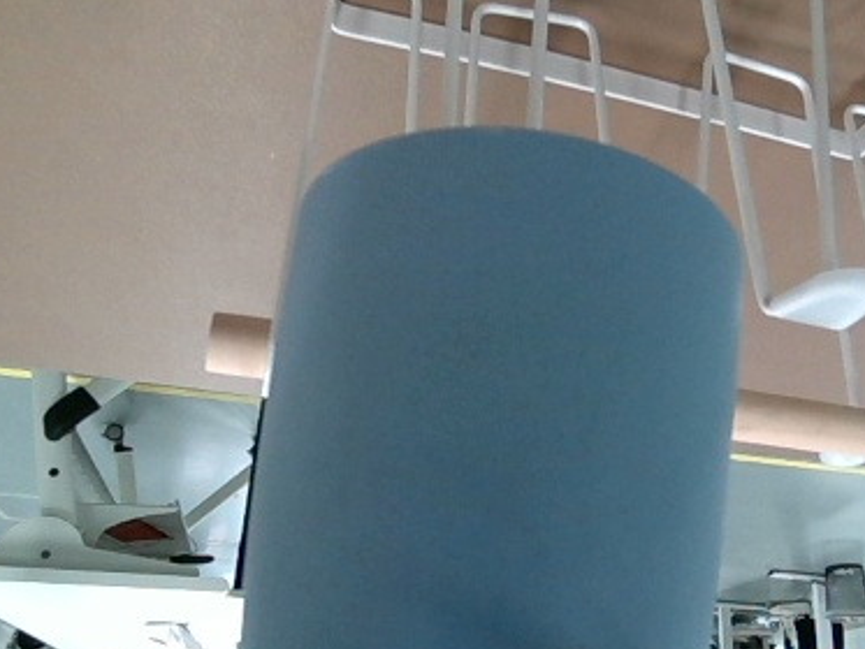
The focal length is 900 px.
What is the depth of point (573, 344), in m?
0.10
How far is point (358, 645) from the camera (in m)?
0.10
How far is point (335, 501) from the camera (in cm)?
10.7
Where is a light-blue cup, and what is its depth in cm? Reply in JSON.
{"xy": [492, 471], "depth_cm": 10.3}
